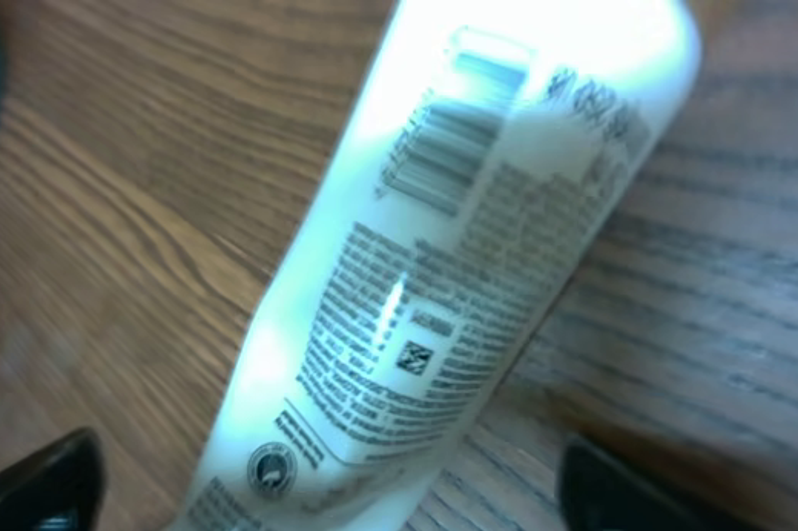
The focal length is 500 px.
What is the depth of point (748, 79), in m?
0.093
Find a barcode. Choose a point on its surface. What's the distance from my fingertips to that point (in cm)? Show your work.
Where the fingertips would meet: pixel (327, 457), depth ≈ 9.5 cm
Barcode: pixel (444, 148), depth ≈ 6.8 cm
Ahead = object depth - fingertip depth = 6.8 - 9.5 = -2.7 cm
Right of the fingertips ≈ 1.6 cm
Down from the fingertips ≈ -5.2 cm
Distance = √(ahead² + right² + down²) = √((-2.7)² + 1.6² + (-5.2)²) = 6.1 cm
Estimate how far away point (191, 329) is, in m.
0.157
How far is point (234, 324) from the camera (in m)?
0.148
